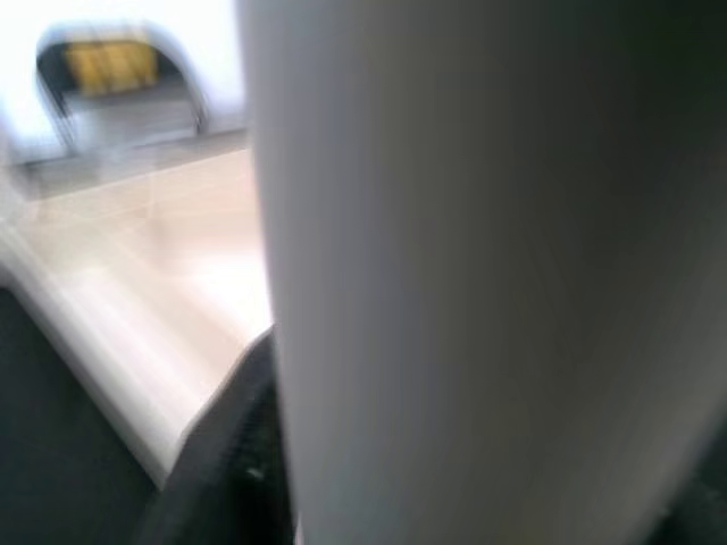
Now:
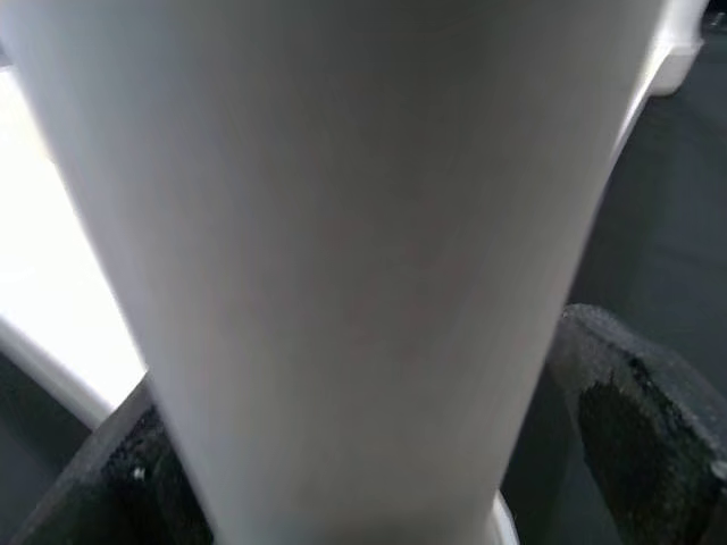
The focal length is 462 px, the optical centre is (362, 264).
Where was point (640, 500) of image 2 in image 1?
out of view
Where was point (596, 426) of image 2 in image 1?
on the gripper
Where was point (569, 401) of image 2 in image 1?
on the gripper
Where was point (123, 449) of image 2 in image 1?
on the gripper
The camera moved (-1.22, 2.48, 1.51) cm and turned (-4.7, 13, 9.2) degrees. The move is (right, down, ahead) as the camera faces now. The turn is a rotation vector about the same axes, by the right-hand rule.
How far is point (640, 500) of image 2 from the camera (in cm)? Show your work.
Match in image 1: out of view, so can't triangulate
Estimated depth ≈ 6.5 cm
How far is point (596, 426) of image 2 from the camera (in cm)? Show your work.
Match in image 1: it moves with the camera, so can't triangulate
Estimated depth ≈ 7.5 cm
